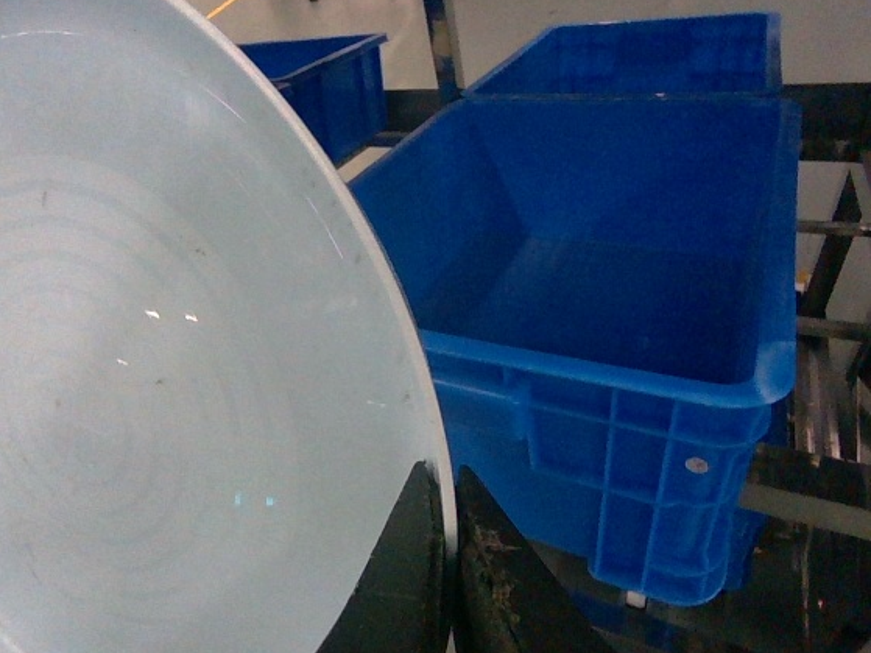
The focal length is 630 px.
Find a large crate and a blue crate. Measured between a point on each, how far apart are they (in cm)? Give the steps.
Large crate: pixel (723, 52), depth ≈ 92.0 cm
Blue crate: pixel (592, 251), depth ≈ 70.9 cm
Offset in the image plane ≈ 42.9 cm
Depth offset = 92.0 - 70.9 = 21.1 cm
Distance = √(offset in the image plane² + depth offset²) = √(42.9² + 21.1²) = 47.8 cm
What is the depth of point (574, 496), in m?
0.35
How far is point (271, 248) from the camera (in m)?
0.10
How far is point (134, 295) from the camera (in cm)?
11.8
